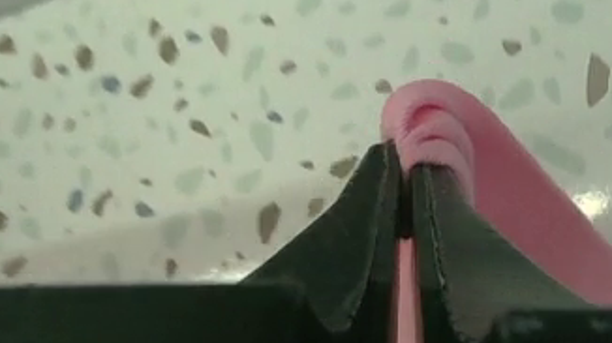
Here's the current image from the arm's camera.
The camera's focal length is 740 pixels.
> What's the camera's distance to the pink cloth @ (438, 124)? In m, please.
0.145
